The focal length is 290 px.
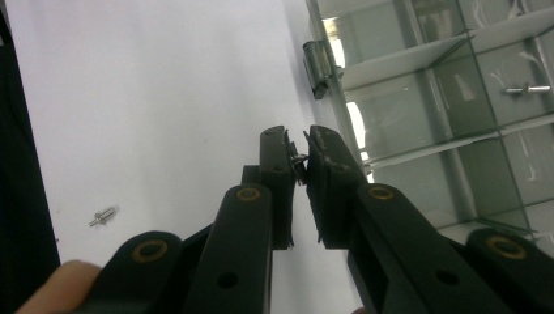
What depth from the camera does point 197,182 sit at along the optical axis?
18.2cm

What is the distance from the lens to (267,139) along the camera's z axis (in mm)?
99

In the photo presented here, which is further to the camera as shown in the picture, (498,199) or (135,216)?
(135,216)

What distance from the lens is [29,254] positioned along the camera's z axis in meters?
0.275

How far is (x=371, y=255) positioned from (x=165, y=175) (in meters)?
0.150

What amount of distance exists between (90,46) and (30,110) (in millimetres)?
62

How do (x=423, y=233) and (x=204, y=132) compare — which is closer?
(x=423, y=233)

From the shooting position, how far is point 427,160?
0.557 feet

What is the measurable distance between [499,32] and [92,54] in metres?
0.242

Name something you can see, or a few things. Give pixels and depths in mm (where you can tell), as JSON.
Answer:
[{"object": "loose screw", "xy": [102, 216], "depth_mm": 187}, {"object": "white counter", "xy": [162, 98], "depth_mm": 186}, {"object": "organizer box", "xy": [420, 92], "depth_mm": 171}, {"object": "small metal screw", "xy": [298, 157]}]

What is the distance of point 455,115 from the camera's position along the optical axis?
6.32 inches

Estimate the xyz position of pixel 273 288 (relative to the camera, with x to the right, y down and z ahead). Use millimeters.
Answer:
(-2, 81, 175)

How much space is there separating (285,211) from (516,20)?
0.466ft

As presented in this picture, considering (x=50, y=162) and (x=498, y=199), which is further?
(x=50, y=162)

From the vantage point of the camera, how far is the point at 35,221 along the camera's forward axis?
0.281 m

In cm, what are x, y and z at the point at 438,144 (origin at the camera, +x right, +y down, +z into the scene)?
(9.6, -0.7, 16.8)

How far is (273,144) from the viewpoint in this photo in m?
0.094

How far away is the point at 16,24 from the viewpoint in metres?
0.199
